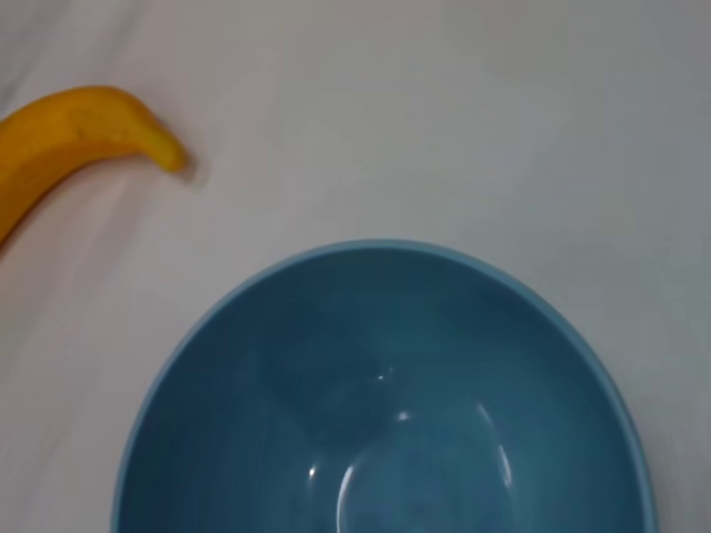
The estimated depth of the surface at (53, 56) from the camera is 38 centimeters.
Of the surface at (547, 240) and the surface at (212, 191), the one nearer the lens is the surface at (547, 240).
Measured in 3D, the distance from the surface at (64, 351) to the surface at (91, 225) is 7 centimeters.
The estimated depth of the surface at (460, 390) from the camera is 25 centimeters.
